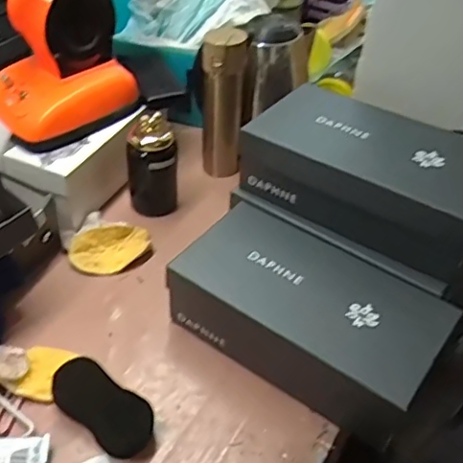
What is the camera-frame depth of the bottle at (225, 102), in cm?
92.4
